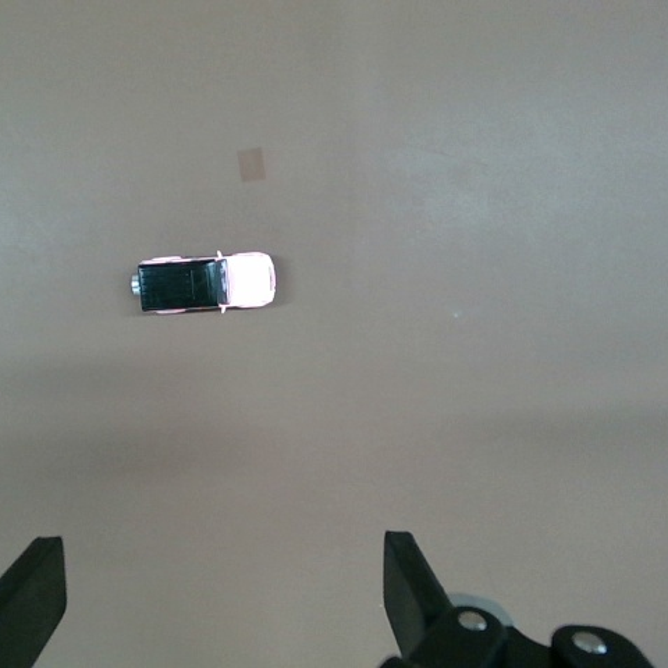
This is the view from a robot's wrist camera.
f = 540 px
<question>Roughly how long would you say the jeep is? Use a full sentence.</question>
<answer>The actual length of the jeep is close to 136 millimeters.</answer>
